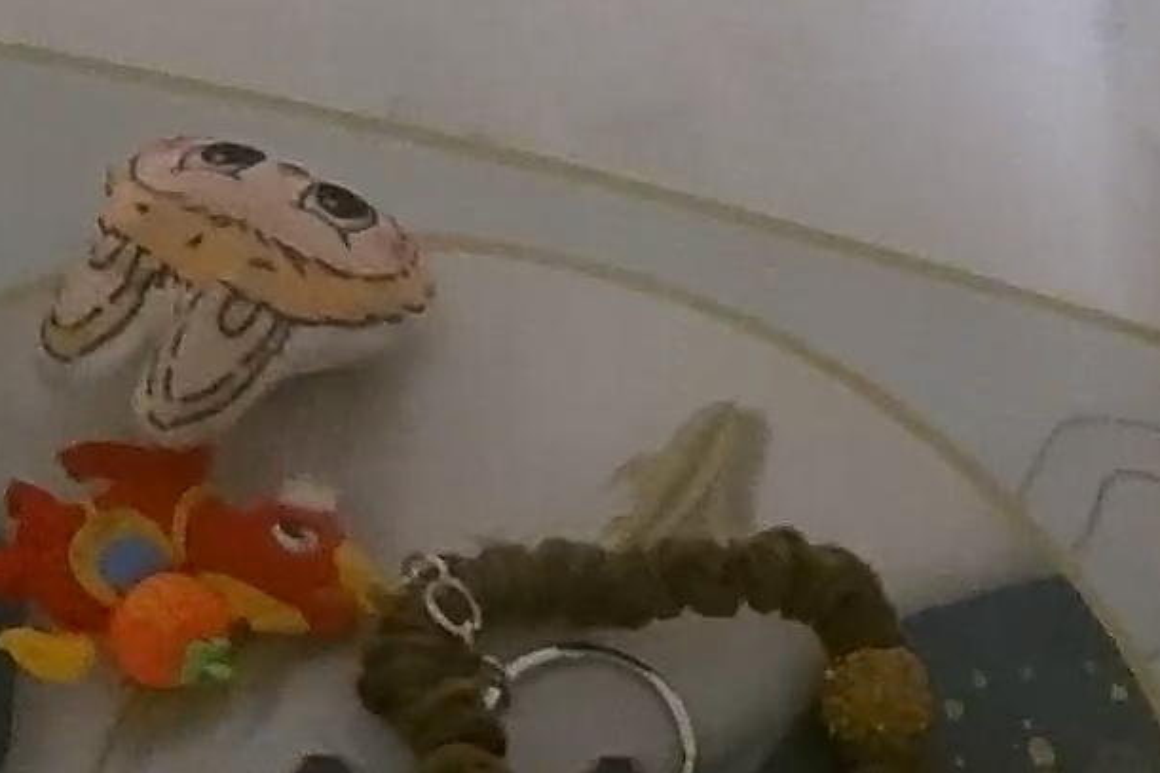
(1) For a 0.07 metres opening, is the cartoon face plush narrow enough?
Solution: Yes.
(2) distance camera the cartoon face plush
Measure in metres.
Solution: 0.192 metres.
